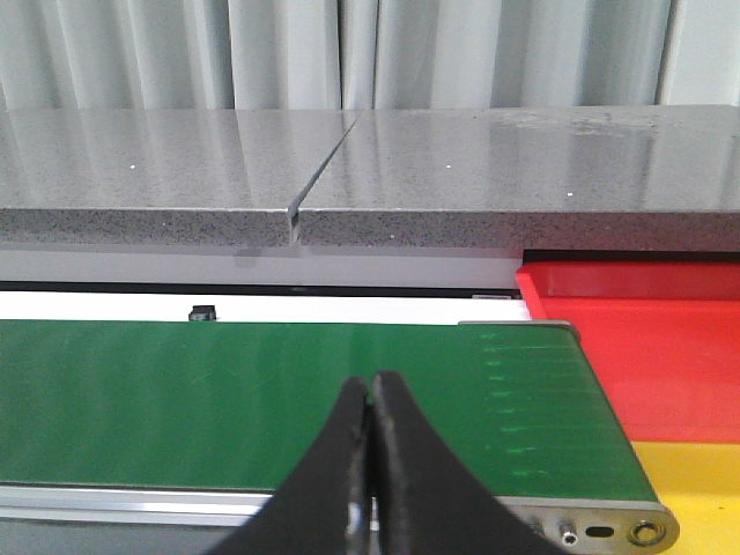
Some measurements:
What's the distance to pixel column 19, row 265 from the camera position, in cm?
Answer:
60.5 cm
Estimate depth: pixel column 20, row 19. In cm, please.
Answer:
118.3 cm
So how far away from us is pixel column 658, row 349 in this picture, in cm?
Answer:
47.5 cm
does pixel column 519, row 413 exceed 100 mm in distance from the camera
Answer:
Yes
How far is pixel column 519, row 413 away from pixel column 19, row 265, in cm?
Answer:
54.6 cm
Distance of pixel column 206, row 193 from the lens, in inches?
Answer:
23.5 in
